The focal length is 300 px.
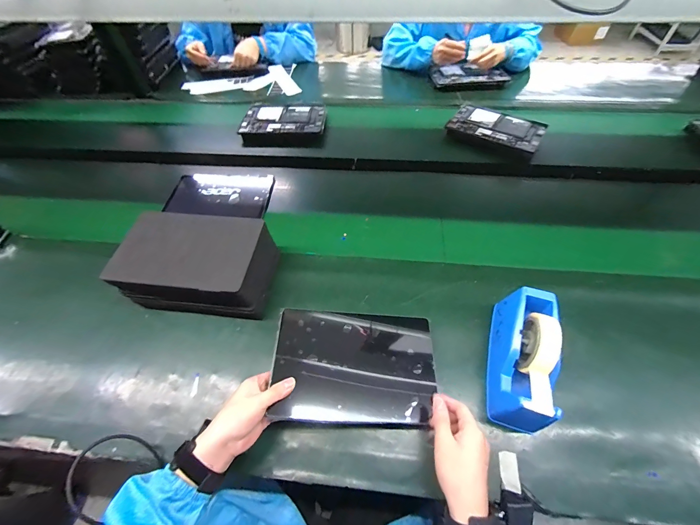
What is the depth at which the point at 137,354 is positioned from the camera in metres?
0.551

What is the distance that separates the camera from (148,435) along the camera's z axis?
466 millimetres

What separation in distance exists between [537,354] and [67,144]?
65.42 inches

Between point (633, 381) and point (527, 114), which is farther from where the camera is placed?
point (527, 114)

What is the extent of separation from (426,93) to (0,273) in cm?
130.4

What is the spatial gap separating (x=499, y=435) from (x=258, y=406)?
357 millimetres

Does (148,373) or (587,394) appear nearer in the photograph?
(587,394)

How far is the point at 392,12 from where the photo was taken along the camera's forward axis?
0.285 metres

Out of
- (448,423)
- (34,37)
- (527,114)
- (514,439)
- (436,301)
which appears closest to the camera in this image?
(448,423)

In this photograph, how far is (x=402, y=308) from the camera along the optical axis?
55.5 centimetres

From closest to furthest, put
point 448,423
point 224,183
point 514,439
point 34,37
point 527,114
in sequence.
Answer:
point 448,423
point 514,439
point 224,183
point 527,114
point 34,37

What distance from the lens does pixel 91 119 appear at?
44.10 inches

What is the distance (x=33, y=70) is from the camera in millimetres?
1091

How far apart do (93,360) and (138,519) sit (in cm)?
34.3

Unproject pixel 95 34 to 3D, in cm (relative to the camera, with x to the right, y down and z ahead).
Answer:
(-83.6, -74.9, 98.3)

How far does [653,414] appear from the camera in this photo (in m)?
0.455

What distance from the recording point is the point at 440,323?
0.537 m

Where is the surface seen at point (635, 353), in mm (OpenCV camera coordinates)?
(471, 150, 494)

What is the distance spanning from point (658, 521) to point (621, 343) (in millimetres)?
237

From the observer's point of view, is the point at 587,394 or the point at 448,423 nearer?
the point at 448,423

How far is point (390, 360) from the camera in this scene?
480mm

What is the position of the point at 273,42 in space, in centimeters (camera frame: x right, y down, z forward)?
(-28.8, -83.1, 113.1)

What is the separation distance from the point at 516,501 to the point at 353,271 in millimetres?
413
